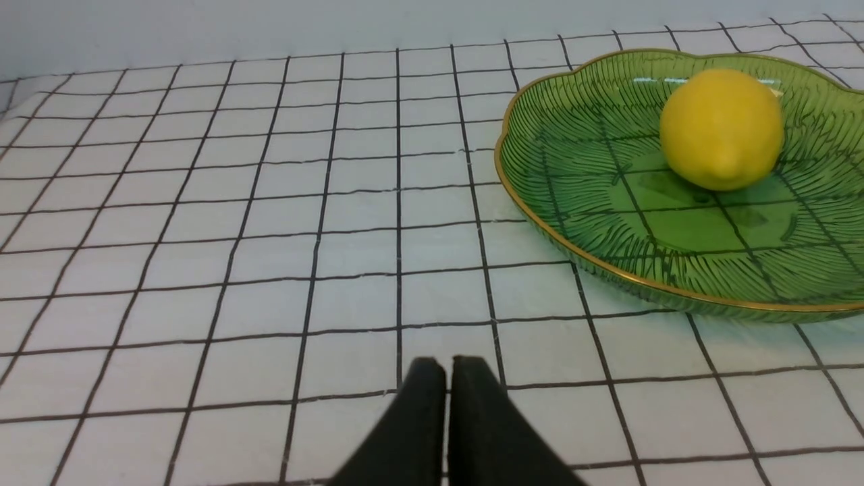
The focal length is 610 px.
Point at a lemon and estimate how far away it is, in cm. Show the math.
Pixel: (721, 117)
Edges: (721, 68), (721, 190)
Size in the image = 190 − 68 = 122 px
Real size ≈ 7.4 cm
Distance from the camera = focal length × real size / size in the image = 610 × 7.4 / 122 = 37.0 cm
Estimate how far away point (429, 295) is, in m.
0.330
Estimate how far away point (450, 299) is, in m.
0.327
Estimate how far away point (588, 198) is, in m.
0.380
